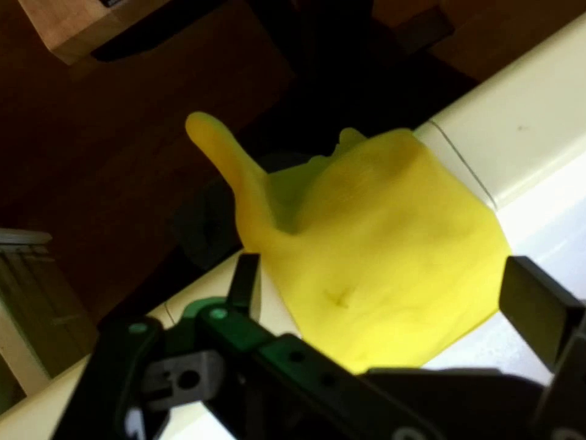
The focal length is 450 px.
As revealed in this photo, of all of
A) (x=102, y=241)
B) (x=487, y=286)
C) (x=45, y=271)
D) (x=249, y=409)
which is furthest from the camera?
(x=102, y=241)

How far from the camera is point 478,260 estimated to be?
0.694 ft

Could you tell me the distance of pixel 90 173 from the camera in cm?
112.2

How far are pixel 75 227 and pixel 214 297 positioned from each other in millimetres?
1037

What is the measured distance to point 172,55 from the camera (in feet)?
3.70

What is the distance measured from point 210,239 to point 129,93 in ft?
1.44

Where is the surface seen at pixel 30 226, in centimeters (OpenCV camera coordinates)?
(-65.8, 1.6, 112.4)

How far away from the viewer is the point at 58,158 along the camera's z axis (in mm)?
1129

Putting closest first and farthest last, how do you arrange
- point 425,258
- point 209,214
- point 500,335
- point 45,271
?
point 425,258 < point 500,335 < point 45,271 < point 209,214

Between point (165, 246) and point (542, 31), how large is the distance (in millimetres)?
1068

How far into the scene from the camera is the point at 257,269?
0.471ft

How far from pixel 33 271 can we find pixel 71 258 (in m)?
0.79

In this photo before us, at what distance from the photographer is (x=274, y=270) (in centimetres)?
20.1

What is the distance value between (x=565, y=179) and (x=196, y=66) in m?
1.04

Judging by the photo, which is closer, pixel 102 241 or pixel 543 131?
pixel 543 131

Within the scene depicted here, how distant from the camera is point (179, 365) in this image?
0.364 feet

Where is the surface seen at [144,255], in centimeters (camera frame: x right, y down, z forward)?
(-36.4, 8.6, 109.6)

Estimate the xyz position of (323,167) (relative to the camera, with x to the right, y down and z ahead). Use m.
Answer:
(0.015, -0.027, 0.228)

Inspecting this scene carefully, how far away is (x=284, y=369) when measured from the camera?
8.7cm

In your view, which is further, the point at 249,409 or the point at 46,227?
the point at 46,227

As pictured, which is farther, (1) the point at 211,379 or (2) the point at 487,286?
(2) the point at 487,286

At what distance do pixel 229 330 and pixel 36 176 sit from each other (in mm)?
1207

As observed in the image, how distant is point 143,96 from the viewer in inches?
44.25
